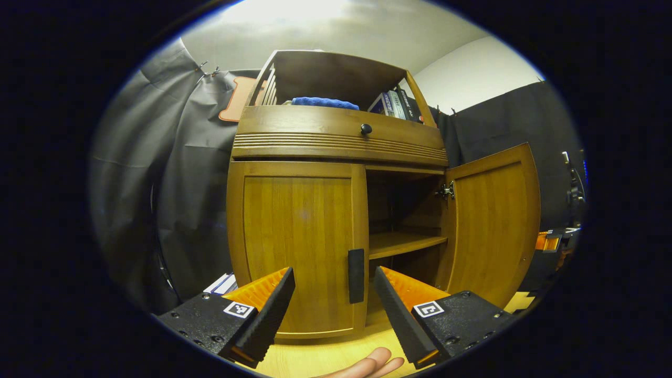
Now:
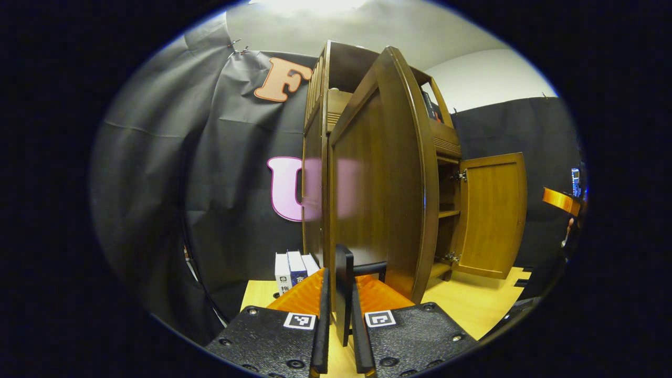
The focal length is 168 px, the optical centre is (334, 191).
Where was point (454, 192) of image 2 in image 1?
[440, 212]
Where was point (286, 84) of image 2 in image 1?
hidden
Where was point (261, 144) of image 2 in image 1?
[224, 168]
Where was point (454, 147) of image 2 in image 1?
[435, 152]
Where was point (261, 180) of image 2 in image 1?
[224, 203]
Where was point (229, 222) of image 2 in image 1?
[195, 241]
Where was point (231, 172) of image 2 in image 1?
[195, 196]
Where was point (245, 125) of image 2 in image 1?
[208, 150]
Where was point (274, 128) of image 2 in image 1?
hidden
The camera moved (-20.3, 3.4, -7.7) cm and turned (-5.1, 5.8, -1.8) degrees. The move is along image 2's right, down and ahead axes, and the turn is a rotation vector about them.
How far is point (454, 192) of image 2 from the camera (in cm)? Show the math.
Match in image 1: (440, 212)
Lens distortion: too large to triangulate
Depth by eye ≈ 54.1 cm
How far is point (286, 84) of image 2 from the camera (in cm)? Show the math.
Match in image 1: hidden, so can't triangulate
Depth by eye ≈ 61.2 cm
